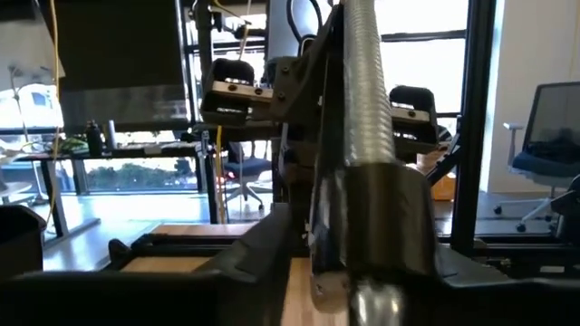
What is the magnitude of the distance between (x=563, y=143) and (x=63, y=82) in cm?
470.8

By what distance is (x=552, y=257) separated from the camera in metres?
0.59

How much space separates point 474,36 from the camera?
1.719 ft

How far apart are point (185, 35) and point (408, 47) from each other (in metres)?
2.35

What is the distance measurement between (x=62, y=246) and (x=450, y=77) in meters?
3.97

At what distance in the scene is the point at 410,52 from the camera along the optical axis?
303.2cm

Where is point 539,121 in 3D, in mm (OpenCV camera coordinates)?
(1954, -349, 2294)

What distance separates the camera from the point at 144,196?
359.1 centimetres

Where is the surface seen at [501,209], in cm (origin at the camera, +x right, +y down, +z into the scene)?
(182.3, 38.2, 253.2)

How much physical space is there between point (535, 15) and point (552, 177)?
1.43 m

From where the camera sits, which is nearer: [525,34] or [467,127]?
[467,127]

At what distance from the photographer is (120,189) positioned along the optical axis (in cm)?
356.4

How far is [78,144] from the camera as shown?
2071 mm

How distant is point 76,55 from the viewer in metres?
3.13

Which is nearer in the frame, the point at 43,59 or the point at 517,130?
the point at 517,130

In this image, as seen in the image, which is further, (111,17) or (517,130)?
(111,17)

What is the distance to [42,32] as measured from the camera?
307.0 centimetres
